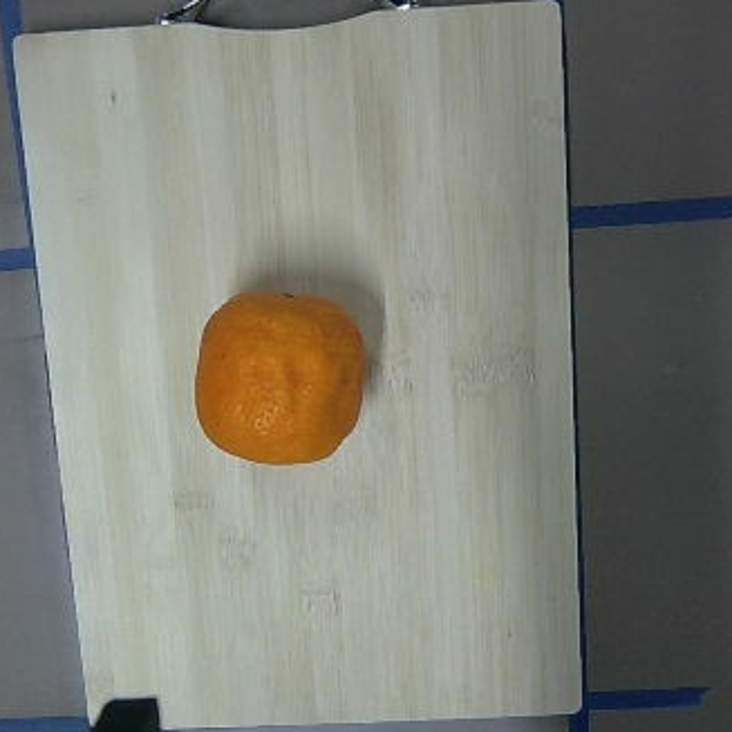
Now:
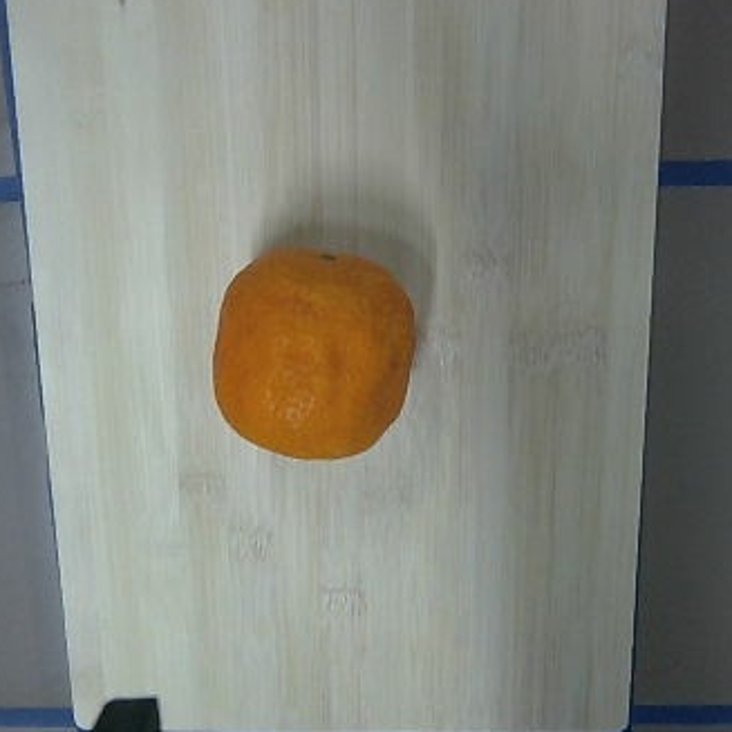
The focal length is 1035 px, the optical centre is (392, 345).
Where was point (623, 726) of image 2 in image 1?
[577, 710]
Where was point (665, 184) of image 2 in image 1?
[576, 226]
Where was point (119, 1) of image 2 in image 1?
[111, 97]
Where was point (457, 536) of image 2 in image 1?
[418, 540]
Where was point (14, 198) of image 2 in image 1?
[28, 265]
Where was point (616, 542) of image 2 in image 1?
[558, 540]
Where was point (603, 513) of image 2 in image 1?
[544, 514]
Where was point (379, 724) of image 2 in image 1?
[359, 717]
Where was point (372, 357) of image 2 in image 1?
[326, 376]
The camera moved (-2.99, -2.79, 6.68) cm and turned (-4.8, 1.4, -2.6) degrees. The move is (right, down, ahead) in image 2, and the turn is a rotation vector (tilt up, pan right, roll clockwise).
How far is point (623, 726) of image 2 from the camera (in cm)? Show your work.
In image 1: (577, 710)
Lens distortion: small
Without the rotation = (577, 710) rotated by (4.8, -1.4, 2.6) degrees = (532, 621)
Disparity in y = 621 - 726 = -105 px
Pixels from centre = 621 - 345 = 276 px
Depth = (focal length * move down - pixels from centre * move ahead) / disparity = (1035 * (-2.79) - 276 * 6.68) / (-105) = (-2887.65 - 1843.68) / (-105) = -4731.33 / (-105) = 45.1 cm
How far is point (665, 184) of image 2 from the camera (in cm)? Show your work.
In image 1: (576, 226)
Lens distortion: small
Without the rotation = (576, 226) rotated by (4.8, -1.4, 2.6) degrees = (559, 146)
Disparity in x = 559 - 665 = -106 px
Pixels from centre = 559 - 392 = 167 px
Depth = (focal length * move right - pixels from centre * move ahead) / disparity = (1035 * (-2.99) - 167 * 6.68) / (-106) = (-3094.65 - 1115.56) / (-106) = -4210.21 / (-106) = 39.7 cm
